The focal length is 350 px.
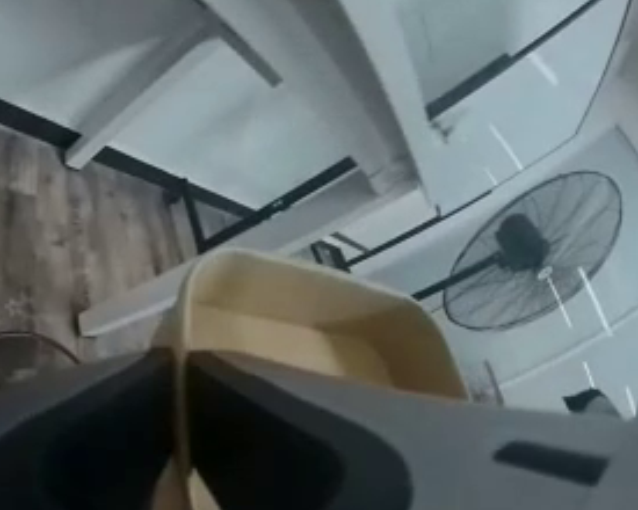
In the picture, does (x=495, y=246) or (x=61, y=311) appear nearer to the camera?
(x=61, y=311)

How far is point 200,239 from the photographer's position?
3.917 feet

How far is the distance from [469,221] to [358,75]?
2.777 m

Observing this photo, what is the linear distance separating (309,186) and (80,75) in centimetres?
72.5

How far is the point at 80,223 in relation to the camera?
80.5cm

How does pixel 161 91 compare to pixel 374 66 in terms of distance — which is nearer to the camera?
pixel 374 66

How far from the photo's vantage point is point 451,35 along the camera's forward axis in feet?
3.787

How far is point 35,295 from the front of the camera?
610 millimetres

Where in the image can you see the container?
[332,334]

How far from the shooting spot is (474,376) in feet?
8.511

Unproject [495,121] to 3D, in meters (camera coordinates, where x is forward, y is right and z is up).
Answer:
(1.175, 0.626, 0.420)

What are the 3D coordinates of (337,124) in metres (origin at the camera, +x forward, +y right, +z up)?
(0.289, 0.020, 0.108)

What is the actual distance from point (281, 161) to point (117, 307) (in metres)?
0.992

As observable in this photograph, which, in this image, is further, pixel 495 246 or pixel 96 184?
pixel 495 246

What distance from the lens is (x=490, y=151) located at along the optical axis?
144.3 cm

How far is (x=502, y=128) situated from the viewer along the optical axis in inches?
49.56

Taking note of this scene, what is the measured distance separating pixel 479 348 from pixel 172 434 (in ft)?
9.318

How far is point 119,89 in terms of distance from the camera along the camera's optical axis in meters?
0.737
